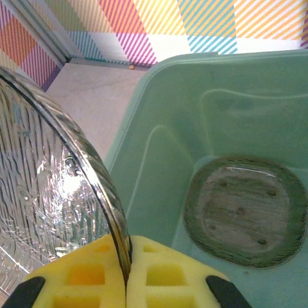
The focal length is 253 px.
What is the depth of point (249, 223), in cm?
33.2
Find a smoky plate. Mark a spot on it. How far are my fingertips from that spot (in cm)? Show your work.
Where the fingertips would meet: at (124, 250), depth ≈ 9.3 cm
Smoky plate: at (246, 208), depth ≈ 34.2 cm
Forward = object depth - fingertip depth = 34.2 - 9.3 = 24.9 cm
Right of the fingertips ≈ 17.0 cm
Down from the fingertips ≈ 3.8 cm
Total distance = √(forward² + right² + down²) = √(24.9² + 17.0² + 3.8²) = 30.4 cm
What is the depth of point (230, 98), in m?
0.27
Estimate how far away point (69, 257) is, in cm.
7.3
